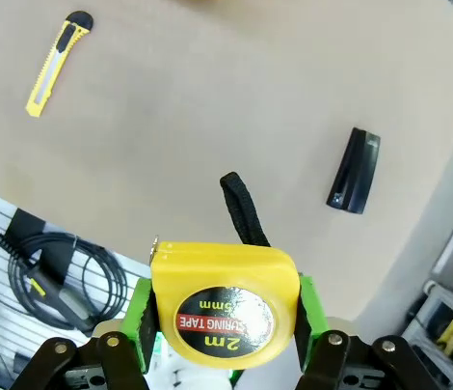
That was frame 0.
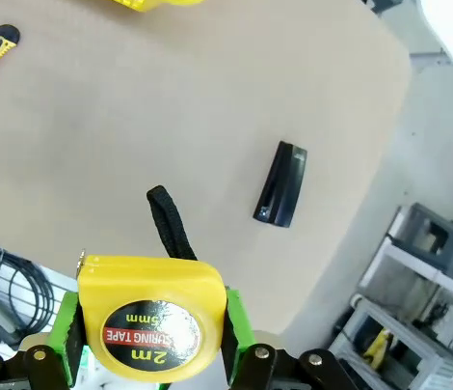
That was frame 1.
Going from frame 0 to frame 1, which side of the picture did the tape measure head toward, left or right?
left

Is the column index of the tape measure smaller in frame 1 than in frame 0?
yes

